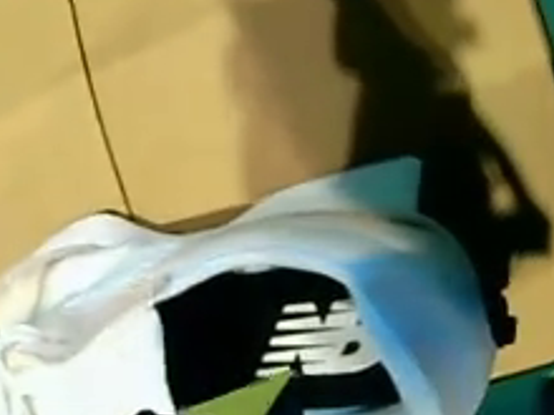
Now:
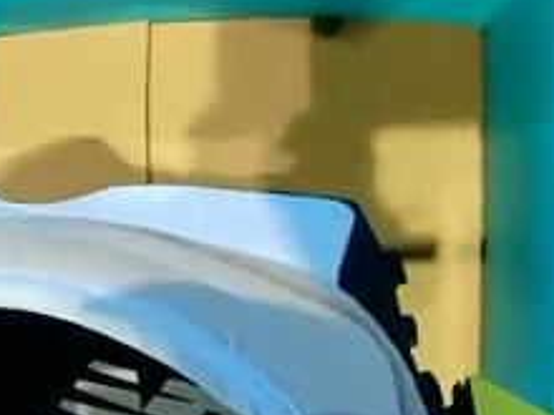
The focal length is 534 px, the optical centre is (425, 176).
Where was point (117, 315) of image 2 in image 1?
moved
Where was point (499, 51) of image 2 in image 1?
out of view
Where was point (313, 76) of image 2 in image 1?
out of view
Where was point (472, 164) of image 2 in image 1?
out of view
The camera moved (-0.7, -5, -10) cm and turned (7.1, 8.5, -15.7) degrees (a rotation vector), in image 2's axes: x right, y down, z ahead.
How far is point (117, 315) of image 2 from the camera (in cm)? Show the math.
Same point in image 1: it moved, so can't triangulate
Estimated depth ~ 7.9 cm
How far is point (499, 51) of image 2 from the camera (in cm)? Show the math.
Same point in image 1: out of view, so can't triangulate
Estimated depth ~ 29.6 cm
